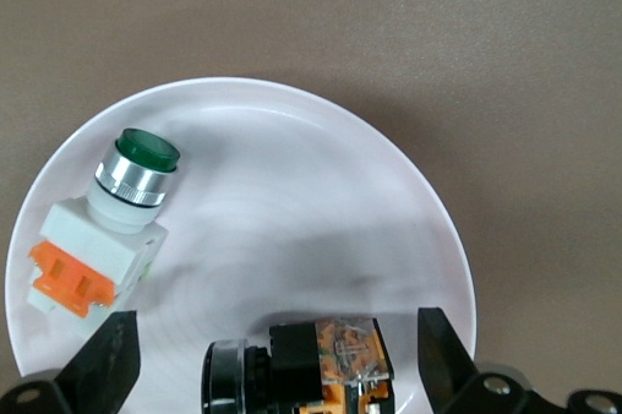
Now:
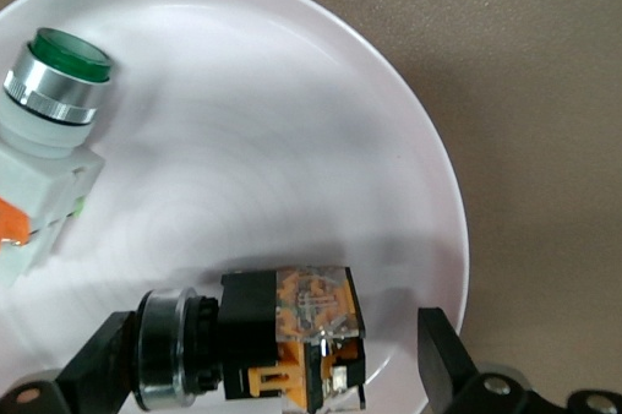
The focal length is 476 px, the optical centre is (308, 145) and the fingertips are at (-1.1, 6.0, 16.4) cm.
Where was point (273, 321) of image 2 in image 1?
[317, 367]
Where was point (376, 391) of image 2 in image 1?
out of view
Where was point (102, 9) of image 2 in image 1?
[170, 110]
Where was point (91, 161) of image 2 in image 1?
[158, 233]
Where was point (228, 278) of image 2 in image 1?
[275, 330]
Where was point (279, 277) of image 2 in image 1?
[318, 328]
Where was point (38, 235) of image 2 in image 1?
[118, 297]
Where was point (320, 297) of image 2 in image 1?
[354, 345]
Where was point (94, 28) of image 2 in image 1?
[163, 124]
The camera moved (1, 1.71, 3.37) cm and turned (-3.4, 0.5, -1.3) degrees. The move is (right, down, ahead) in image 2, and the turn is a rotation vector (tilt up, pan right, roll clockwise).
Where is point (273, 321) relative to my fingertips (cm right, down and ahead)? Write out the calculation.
Same point in image 1: (317, 367)
Lens distortion: small
Without the rotation = (317, 367) rotated by (3.4, -0.5, 1.3) degrees = (308, 334)
Parallax in x = 308 − 273 = 35 px
Pixels from centre = 308 − 308 = 0 px
Depth = (focal length × move right − pixels from centre × move ahead) / parallax = (476 × 1 − 0 × 3.37) / 35 = (476 − 0) / 35 = 476 / 35 = 13.6 cm
Right of the camera = (x − centre x) × depth / focal length = (273 − 308) × 13.6 / 476 = -1.0 cm
Down from the camera = (y − centre y) × depth / focal length = (321 − 145) × 13.6 / 476 = 5.0 cm
From the fingertips = (right, down, depth) − fingertips = (-1.0, 5.0, 13.6) − (-1.1, 6.0, 16.4) = (0.1, -1.0, -2.8) cm
Between the fingers? maybe
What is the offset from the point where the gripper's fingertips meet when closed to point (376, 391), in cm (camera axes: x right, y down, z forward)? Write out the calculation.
Same point in image 1: out of view, so can't triangulate
Estimated depth ≈ 16.0 cm
Right of the camera = (x − centre x) × depth / focal length = (376 − 308) × 16.0 / 476 = 2.3 cm
Down from the camera = (y − centre y) × depth / focal length = (391 − 145) × 16.0 / 476 = 8.3 cm
From the fingertips = (right, down, depth) − fingertips = (2.3, 8.3, 16.0) − (-1.1, 6.0, 16.4) = (3.4, 2.3, -0.4) cm
Between the fingers? no
